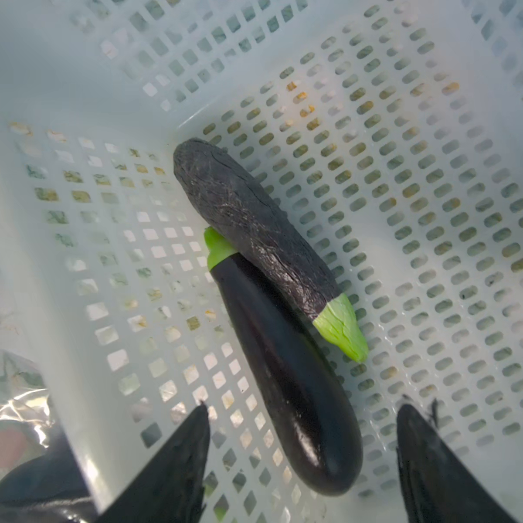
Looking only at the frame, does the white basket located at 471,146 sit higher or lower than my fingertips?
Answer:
higher
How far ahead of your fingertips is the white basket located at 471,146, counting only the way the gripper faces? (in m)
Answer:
0.127
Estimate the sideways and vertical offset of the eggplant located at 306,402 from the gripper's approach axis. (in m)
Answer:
0.005 to the right, 0.048 down
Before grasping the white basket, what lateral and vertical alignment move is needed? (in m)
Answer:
0.107 to the right, 0.064 up
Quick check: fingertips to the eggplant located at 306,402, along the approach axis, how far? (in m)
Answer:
0.045
